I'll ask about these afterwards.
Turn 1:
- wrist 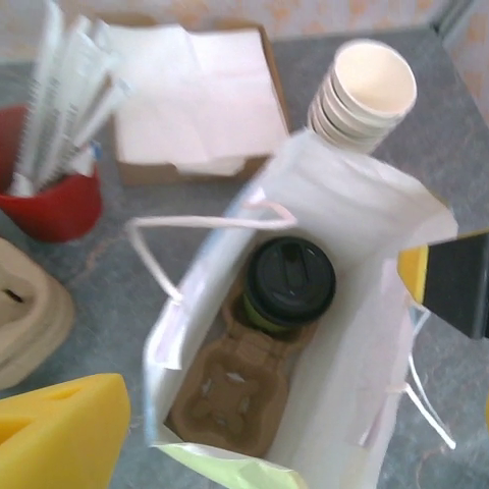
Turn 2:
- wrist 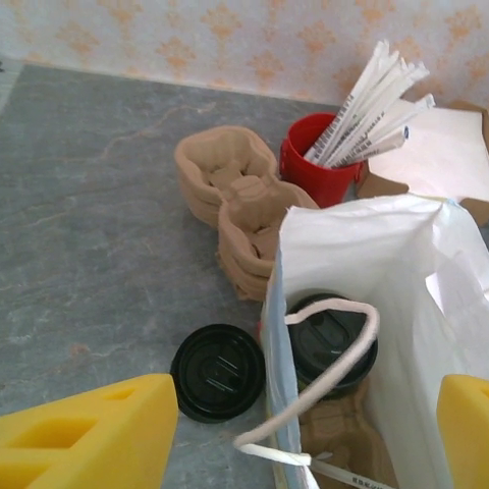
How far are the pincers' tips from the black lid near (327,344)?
10.0 inches
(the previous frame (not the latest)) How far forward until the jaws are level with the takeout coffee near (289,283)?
9.6 inches
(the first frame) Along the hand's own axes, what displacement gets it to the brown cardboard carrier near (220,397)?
3.6 inches to the left, 10.3 inches down, 9.6 inches forward
